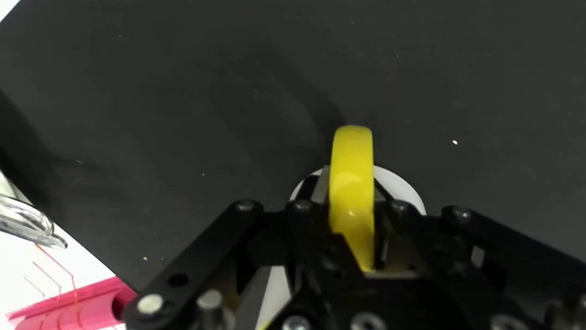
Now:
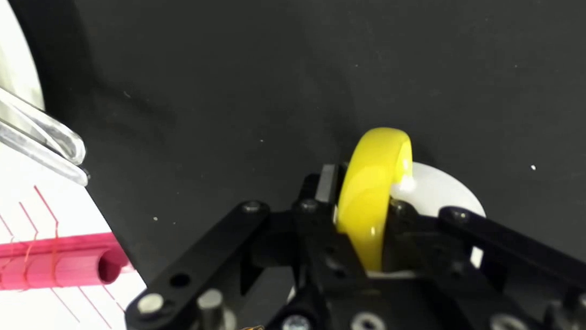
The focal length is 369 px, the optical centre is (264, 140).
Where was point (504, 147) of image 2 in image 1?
[419, 130]
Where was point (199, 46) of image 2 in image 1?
[119, 108]
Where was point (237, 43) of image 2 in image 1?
[148, 98]
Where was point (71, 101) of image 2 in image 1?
[40, 177]
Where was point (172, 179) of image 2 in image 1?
[145, 222]
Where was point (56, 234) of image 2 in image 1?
[74, 286]
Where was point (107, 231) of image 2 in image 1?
[113, 275]
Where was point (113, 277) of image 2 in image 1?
hidden
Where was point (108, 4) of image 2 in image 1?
[35, 92]
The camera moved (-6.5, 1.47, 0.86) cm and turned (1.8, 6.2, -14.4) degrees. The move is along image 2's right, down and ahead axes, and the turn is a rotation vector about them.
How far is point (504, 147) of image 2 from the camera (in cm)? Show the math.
Same point in image 1: (419, 130)
Lens distortion: small
With the camera's turn undone = (419, 130) rotated by (-1.8, -6.2, 14.4) degrees = (371, 174)
Parallax in x = 371 - 504 = -133 px
Pixels from centre = 371 - 264 = 107 px
Depth = (focal length * move right - pixels from centre * move ahead) / parallax = (369 * (-6.5) - 107 * 0.86) / (-133) = (-2398.5 - 92.02) / (-133) = -2490.52 / (-133) = 18.7 cm
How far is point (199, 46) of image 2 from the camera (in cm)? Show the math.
Same point in image 1: (119, 108)
Lens distortion: small
With the camera's turn undone = (119, 108) rotated by (-1.8, -6.2, 14.4) degrees = (84, 77)
Parallax in x = 84 - 199 = -115 px
Pixels from centre = 84 - 264 = -180 px
Depth = (focal length * move right - pixels from centre * move ahead) / parallax = (369 * (-6.5) - (-180) * 0.86) / (-115) = (-2398.5 - (-154.8)) / (-115) = -2243.7 / (-115) = 19.5 cm
